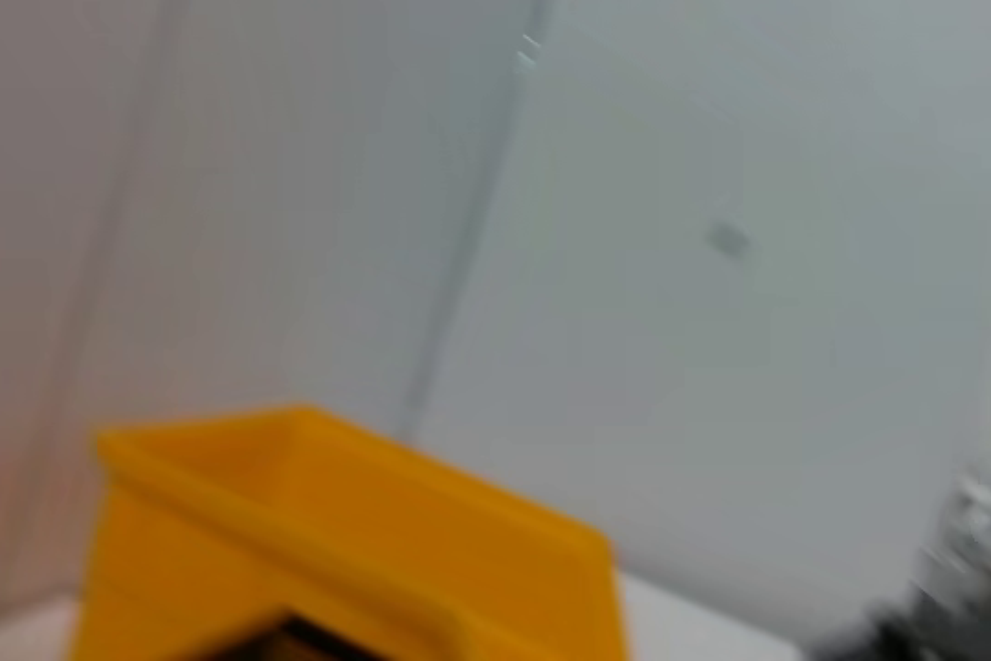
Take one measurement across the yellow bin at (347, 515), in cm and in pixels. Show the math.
Real size: about 21.4 cm
Edge pixels: (96, 534), (599, 534)
Size in the image = 599 - 96 = 503 px
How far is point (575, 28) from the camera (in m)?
0.88
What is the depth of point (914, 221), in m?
0.81
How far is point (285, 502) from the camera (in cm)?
57.1
